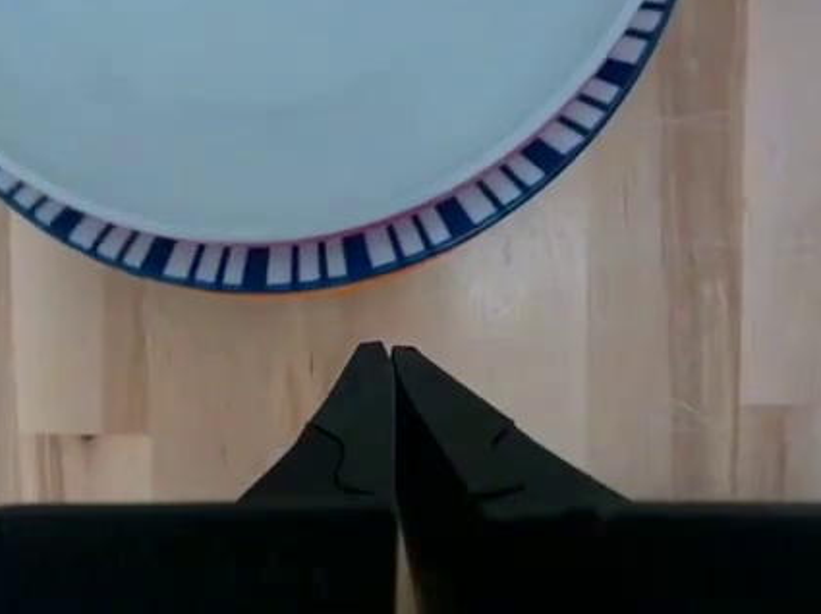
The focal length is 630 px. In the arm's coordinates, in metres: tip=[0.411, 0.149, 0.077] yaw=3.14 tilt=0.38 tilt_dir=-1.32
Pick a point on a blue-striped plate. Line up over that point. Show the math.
Blue-striped plate: pixel (339, 259)
Spot straight below the gripper: (402, 331)
Error right in the picture ≈ -0.016 m
Error up in the picture ≈ 0.021 m
Picture right, in the arm's axes = (cos(yaw), sin(yaw)) = (cos(3.14), sin(3.14)) = (-1.000, 0.002)
Picture up, in the arm's axes = (-sin(yaw), cos(yaw)) = (-0.002, -1.000)
Move = error right × picture right + error up × picture up = -0.016 × (-1.000, 0.002) + 0.021 × (-0.002, -1.000) = (0.016, -0.021) m
New position = tip + move = (0.411, 0.149) + (0.016, -0.021) = (0.427, 0.128) m
Length of the move = √(0.016² + (-0.021)²) = 0.026 m
Lined up before moving (within 0.02 m)? 0.026 ≥ 0.02, so no
